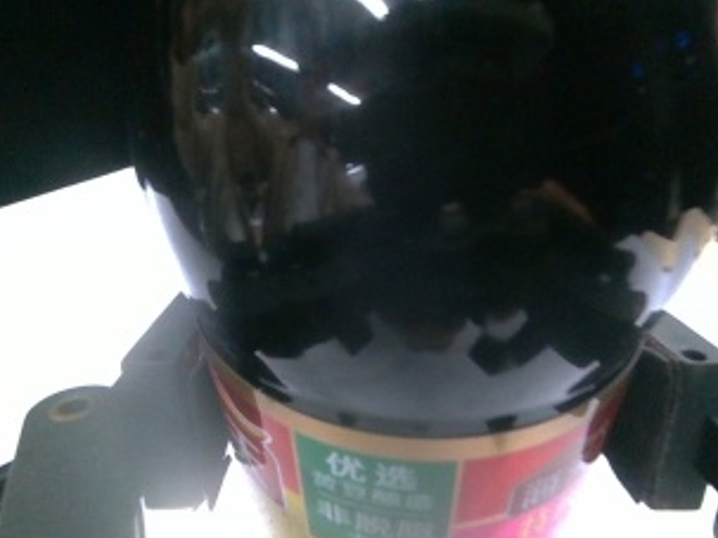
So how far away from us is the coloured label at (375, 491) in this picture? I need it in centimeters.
7
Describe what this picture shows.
A dark, glossy bottle with a red, green and gold label is seen close up between two dark gripper fingers, against a bright white surface with a black area behind.
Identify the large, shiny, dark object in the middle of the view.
It looks like a bottle filled with dark liquid or made of dark glass.
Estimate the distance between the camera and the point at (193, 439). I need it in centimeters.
8
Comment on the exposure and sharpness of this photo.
The white background is overexposed, and the image is somewhat soft, with blurry label text.
